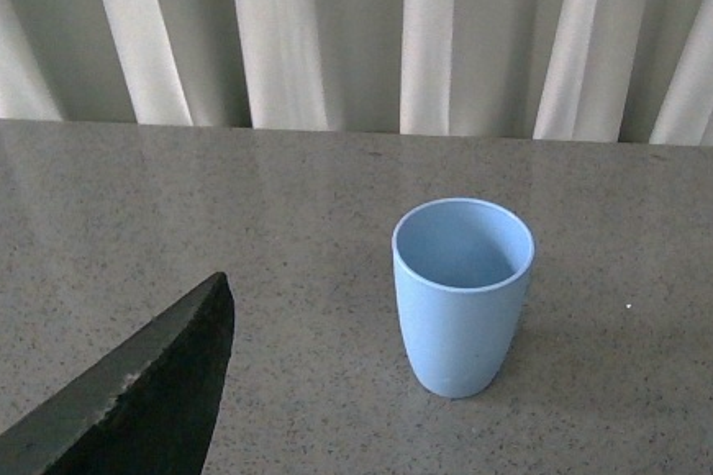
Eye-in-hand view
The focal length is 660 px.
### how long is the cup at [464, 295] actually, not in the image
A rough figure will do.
12 cm.

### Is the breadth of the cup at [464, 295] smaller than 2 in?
no

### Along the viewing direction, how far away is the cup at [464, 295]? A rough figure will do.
The depth is 33 cm.

